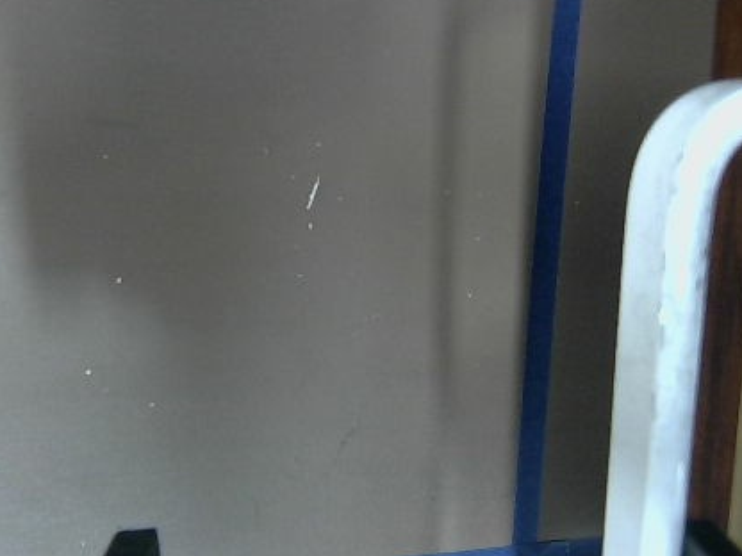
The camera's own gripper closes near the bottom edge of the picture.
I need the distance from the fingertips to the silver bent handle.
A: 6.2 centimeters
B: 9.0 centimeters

B

